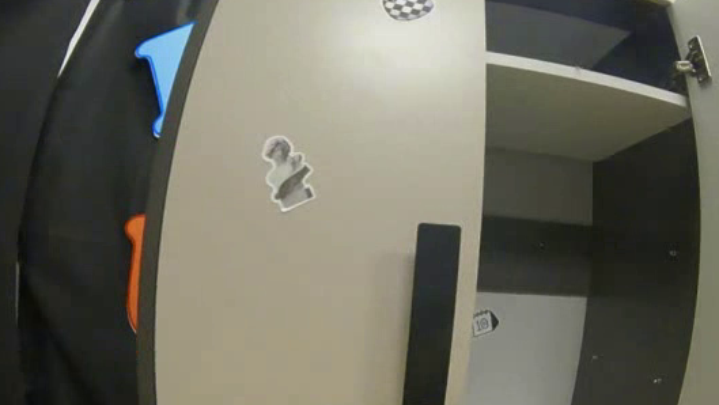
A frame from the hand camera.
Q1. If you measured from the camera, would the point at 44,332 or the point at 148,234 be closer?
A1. point at 148,234

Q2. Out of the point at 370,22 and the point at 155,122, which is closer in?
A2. point at 370,22

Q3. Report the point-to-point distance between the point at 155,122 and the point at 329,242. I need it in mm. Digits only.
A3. 619

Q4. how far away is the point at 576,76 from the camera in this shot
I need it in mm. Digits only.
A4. 336

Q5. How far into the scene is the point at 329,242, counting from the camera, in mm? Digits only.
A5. 306

